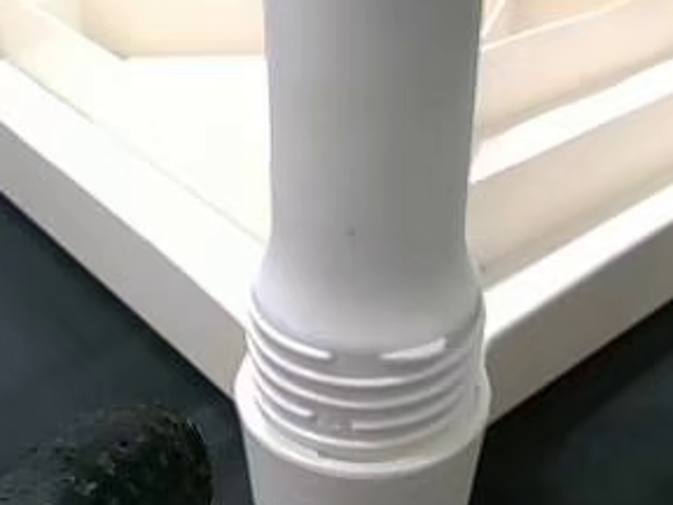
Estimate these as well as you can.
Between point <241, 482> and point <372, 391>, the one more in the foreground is point <372, 391>.
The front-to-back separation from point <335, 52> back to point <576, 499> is 6 centimetres.
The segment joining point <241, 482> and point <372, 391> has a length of 6 centimetres.
